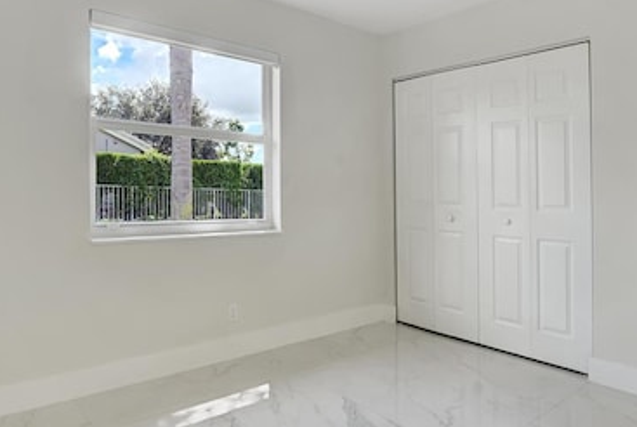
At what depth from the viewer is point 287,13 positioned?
365 cm

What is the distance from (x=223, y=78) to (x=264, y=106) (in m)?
0.38

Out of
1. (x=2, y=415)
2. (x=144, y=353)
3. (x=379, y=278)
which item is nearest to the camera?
(x=2, y=415)

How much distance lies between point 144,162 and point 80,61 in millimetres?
677

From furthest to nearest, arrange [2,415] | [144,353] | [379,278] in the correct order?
[379,278]
[144,353]
[2,415]

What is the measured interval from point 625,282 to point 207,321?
2.58 m

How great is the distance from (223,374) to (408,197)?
207cm

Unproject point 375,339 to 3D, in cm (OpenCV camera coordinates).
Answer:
(44, 96, 387)

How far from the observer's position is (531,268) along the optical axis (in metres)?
3.39

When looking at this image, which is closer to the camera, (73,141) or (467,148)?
(73,141)

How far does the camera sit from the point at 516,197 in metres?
3.45

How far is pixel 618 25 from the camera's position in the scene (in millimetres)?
2898

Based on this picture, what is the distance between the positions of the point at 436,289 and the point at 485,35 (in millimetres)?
1976

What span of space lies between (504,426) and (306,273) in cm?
177

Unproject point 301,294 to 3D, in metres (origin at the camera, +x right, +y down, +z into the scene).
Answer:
(-0.13, 0.60, 3.79)

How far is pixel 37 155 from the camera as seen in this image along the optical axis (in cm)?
259

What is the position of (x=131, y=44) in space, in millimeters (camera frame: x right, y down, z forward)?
(-1151, -1044, 2967)

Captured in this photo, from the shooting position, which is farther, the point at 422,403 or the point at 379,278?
the point at 379,278

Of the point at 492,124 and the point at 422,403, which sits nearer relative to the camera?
the point at 422,403

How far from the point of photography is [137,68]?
9.88 ft

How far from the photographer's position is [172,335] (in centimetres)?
312

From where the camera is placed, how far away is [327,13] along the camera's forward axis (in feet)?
12.4

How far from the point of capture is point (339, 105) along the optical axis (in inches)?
158
